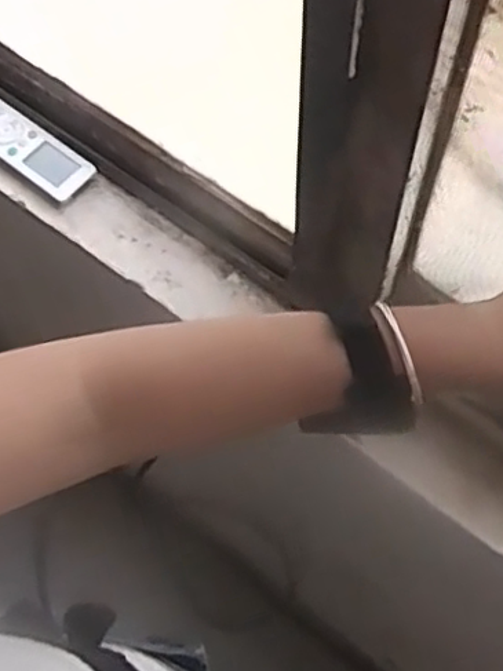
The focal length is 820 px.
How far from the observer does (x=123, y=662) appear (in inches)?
19.64

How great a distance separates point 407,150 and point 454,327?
116 mm

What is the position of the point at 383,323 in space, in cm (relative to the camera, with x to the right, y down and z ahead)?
(7.2, -0.7, 44.7)

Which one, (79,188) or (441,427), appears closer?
(441,427)

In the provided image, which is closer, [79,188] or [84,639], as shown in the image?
[84,639]

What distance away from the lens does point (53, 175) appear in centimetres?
79.7

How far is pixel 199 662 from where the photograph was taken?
0.542 m

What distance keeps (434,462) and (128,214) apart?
0.365m

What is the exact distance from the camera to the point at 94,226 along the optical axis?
78.2 centimetres

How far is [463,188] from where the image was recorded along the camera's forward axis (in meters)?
0.553

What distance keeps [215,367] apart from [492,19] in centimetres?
23.9

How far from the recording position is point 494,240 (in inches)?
22.07

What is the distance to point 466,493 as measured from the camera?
67.5cm

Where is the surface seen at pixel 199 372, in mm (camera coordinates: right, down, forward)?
(-25, 18, 407)

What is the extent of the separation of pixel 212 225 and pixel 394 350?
340 mm

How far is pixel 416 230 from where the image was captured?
0.626 metres

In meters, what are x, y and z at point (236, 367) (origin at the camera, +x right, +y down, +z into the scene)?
(-0.007, 0.015, 0.409)

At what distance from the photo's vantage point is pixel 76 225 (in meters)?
0.786

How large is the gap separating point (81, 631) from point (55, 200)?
1.425ft

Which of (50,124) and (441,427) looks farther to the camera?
(50,124)

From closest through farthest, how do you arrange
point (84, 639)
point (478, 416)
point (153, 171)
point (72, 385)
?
point (72, 385) → point (84, 639) → point (478, 416) → point (153, 171)

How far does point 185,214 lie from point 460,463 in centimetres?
33.2

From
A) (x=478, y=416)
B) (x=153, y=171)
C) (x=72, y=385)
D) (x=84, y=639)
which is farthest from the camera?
(x=153, y=171)
